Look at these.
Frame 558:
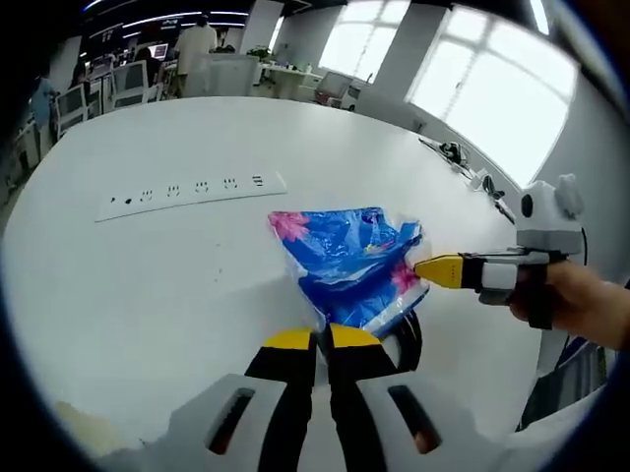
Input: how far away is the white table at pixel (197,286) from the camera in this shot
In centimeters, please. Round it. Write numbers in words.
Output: sixteen centimetres
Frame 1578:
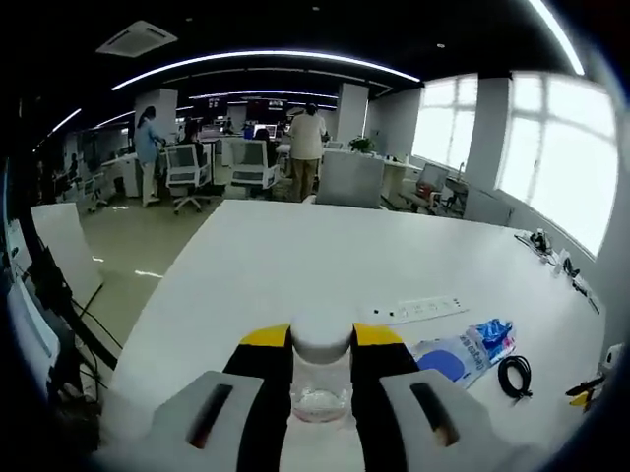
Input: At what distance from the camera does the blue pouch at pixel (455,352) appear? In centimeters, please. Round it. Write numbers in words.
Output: twenty-eight centimetres
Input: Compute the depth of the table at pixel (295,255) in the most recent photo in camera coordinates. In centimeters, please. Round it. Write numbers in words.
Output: fifty-three centimetres
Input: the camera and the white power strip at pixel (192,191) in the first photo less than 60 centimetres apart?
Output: yes
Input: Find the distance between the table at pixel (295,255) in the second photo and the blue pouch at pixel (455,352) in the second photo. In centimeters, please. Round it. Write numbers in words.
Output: forty-three centimetres
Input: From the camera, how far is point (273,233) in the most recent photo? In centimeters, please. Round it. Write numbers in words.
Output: sixty-two centimetres
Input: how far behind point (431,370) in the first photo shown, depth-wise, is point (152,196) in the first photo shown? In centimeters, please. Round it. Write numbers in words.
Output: four centimetres
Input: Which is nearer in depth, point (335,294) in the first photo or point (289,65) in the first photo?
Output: point (335,294) in the first photo
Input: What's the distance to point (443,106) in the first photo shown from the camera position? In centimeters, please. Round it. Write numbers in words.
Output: one hundred seventy centimetres
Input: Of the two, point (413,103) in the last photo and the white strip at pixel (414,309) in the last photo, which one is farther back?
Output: point (413,103) in the last photo
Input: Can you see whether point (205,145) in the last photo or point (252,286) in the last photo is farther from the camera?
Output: point (205,145) in the last photo
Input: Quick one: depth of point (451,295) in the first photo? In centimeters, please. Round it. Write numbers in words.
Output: twenty-six centimetres
